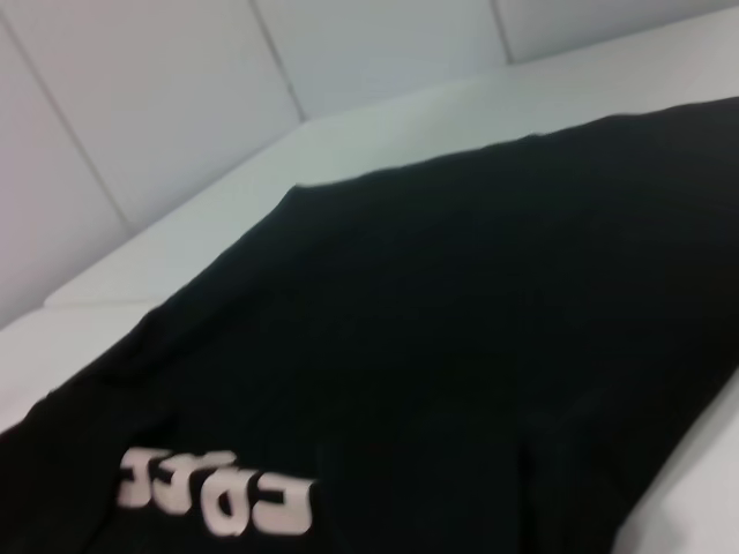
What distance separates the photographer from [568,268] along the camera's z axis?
0.424 metres

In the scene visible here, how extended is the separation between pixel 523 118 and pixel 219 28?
0.591 metres

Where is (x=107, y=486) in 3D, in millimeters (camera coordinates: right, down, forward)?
(-147, 113, 388)

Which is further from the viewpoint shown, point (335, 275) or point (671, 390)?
point (335, 275)

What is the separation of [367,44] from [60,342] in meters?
0.665

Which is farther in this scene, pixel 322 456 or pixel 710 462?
pixel 322 456

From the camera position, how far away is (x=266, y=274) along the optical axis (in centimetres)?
61.8

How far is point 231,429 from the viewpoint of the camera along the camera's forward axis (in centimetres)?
40.5

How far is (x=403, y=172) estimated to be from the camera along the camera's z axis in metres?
0.744

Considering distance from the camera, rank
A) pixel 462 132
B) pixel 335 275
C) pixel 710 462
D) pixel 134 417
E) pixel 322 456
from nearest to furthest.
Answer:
pixel 710 462 → pixel 322 456 → pixel 134 417 → pixel 335 275 → pixel 462 132

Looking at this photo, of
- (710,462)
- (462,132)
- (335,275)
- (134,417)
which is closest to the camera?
(710,462)

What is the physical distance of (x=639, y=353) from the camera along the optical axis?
12.89 inches

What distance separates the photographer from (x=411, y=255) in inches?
20.95

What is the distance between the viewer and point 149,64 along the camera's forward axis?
1019 millimetres

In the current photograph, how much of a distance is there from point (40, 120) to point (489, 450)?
0.814 m

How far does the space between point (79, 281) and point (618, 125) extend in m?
0.640

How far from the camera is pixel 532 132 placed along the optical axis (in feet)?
2.273

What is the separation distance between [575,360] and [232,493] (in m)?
0.177

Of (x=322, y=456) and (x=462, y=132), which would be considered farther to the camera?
(x=462, y=132)

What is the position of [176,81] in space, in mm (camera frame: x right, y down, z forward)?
(-298, -297, 1052)

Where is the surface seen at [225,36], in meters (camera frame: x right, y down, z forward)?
(-0.239, -0.389, 1.124)

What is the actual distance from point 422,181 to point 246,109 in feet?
1.836

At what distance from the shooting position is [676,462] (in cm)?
26.9
